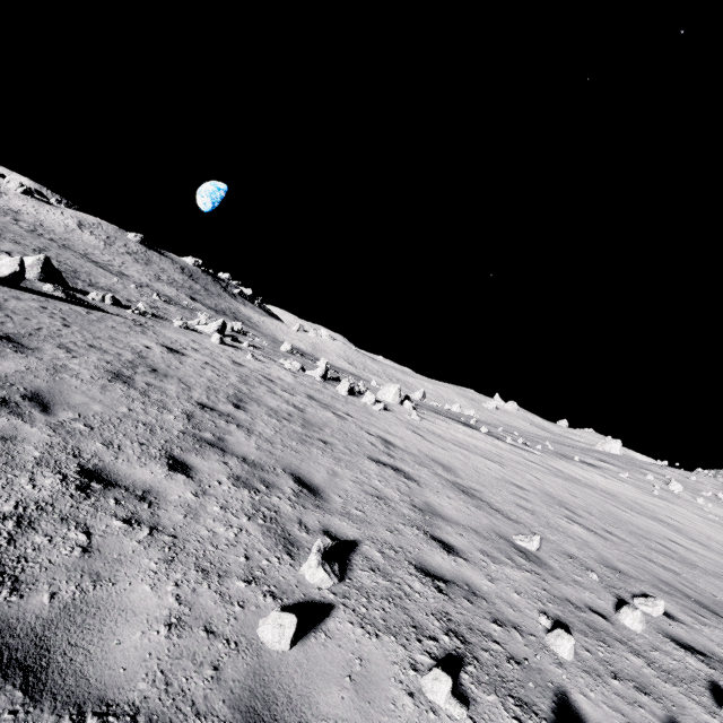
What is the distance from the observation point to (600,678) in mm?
3855

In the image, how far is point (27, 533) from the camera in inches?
115

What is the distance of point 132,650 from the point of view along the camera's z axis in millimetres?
2346

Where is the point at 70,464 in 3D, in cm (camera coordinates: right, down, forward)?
(-326, 116, 405)

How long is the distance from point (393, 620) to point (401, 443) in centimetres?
810

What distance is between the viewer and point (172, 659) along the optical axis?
7.82 feet

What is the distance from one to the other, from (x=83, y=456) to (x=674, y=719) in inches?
275

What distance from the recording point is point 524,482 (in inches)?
480

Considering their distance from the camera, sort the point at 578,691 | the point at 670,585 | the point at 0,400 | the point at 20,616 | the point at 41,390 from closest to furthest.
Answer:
the point at 20,616 → the point at 578,691 → the point at 0,400 → the point at 41,390 → the point at 670,585

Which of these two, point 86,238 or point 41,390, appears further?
point 86,238

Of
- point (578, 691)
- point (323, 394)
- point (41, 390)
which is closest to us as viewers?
point (578, 691)

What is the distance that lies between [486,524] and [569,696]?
3776mm

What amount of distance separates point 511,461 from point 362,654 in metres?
13.7

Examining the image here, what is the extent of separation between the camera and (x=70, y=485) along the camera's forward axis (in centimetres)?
371

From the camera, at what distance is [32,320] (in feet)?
31.9

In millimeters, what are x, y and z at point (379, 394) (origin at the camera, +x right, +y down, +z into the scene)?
(1033, 1966, 21328)

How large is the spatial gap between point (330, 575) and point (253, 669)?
127cm

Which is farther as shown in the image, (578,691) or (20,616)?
(578,691)

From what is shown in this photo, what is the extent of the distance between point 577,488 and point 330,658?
14700mm

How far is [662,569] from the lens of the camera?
858 cm

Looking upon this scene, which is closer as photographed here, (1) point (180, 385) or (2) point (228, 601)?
(2) point (228, 601)

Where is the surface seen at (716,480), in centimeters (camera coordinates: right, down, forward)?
(2638, 885, 2684)

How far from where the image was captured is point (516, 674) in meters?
3.43
